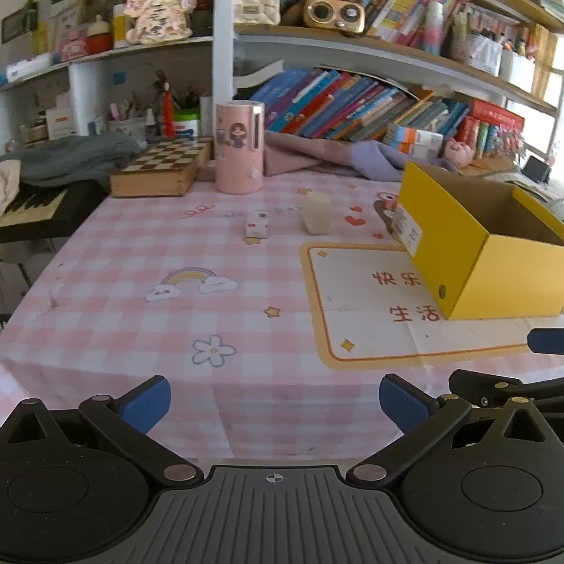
In standard image coordinates, is the x value of the chessboard case at <159, 169> less than half the image width?
yes

Pulling the chessboard case at <159, 169> to centre it in the picture: is the trailing edge its right or left side?
left

